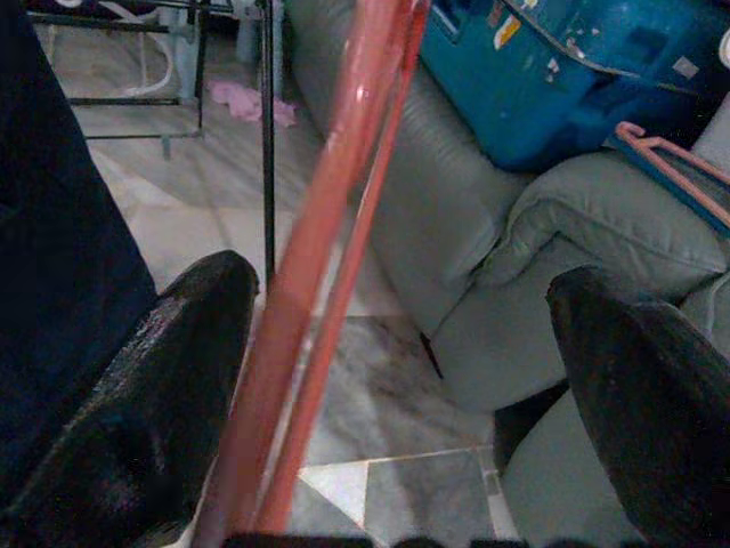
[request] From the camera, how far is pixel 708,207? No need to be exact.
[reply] 49 centimetres, roughly.
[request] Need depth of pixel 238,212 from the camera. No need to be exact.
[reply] I'd say 107 centimetres.
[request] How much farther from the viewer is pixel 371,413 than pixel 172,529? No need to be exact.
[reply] My estimate is 79 centimetres.
